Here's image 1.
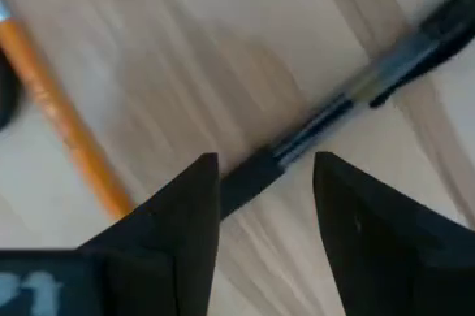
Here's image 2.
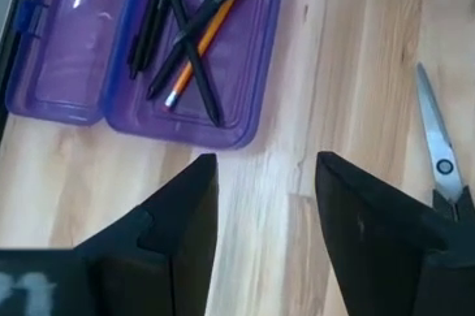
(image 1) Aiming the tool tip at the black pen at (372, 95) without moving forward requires 3.4 centimeters to the right and 1.1 centimeters up.
